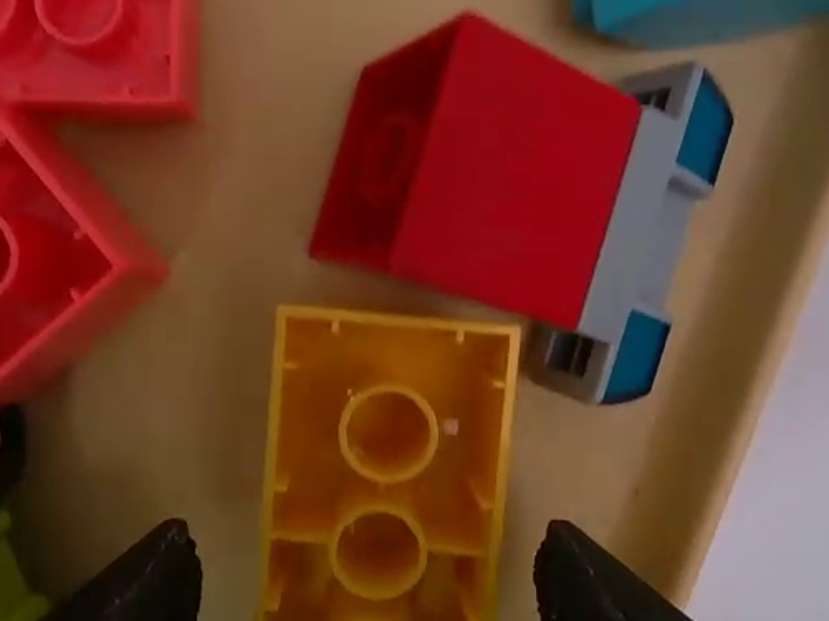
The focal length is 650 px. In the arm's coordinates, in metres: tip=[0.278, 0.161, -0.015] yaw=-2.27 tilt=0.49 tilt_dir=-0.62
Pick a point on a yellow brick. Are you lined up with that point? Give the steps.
Yellow brick: pixel (389, 491)
Going straight down, the gripper lands at: (365, 557)
Offset right in the image ≈ 0.004 m
Offset up in the image ≈ 0.011 m
Image right, in the arm's axes = (cos(yaw), sin(yaw)) = (cos(-2.27), sin(-2.27)) = (-0.644, -0.765)
Image up, in the arm's axes = (-sin(yaw), cos(yaw)) = (0.765, -0.644)
Move = offset right × image right + offset up × image up = 0.004 × (-0.644, -0.765) + 0.011 × (0.765, -0.644) = (0.006, -0.010) m
New position = tip + move = (0.278, 0.161) + (0.006, -0.010) = (0.284, 0.151) m
Length of the move = √(0.006² + (-0.010)²) = 0.012 m
Lined up (within 0.02 m)? 0.012 < 0.02, so yes
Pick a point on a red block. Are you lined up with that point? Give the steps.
Red block: pixel (513, 186)
Going straight down, the gripper lands at: (365, 557)
Offset right in the image ≈ 0.019 m
Offset up in the image ≈ 0.052 m
Image right, in the arm's axes = (cos(yaw), sin(yaw)) = (cos(-2.27), sin(-2.27)) = (-0.644, -0.765)
Image up, in the arm's axes = (-sin(yaw), cos(yaw)) = (0.765, -0.644)
Move = offset right × image right + offset up × image up = 0.019 × (-0.644, -0.765) + 0.052 × (0.765, -0.644) = (0.028, -0.048) m
New position = tip + move = (0.278, 0.161) + (0.028, -0.048) = (0.306, 0.113) m
Length of the move = √(0.028² + (-0.048)²) = 0.056 m
Lined up (within 0.02 m)? 0.056 ≥ 0.02, so no
